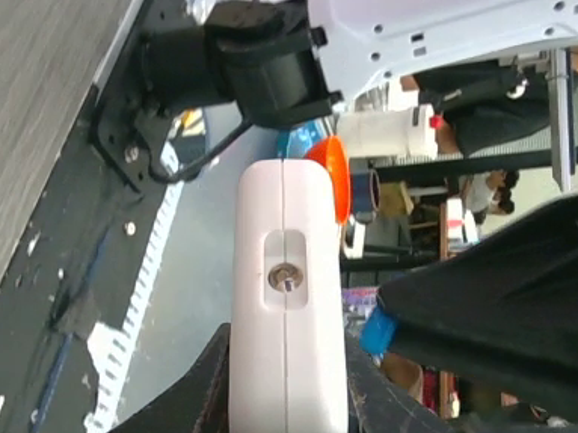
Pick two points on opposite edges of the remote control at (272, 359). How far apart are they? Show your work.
Real size ≈ 1.6 cm
Endpoints: (230, 359), (344, 359)
Size in the image = 344 − 230 = 114 px
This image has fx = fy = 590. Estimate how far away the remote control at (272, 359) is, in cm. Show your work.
Depth = focal length × real size / size in the image = 590 × 1.6 / 114 = 8.3 cm
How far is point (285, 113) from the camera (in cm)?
42.0
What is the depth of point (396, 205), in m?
4.272
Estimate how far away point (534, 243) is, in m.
0.206
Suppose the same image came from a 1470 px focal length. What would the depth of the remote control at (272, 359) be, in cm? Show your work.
Depth = focal length × real size / size in the image = 1470 × 1.6 / 114 = 20.6 cm
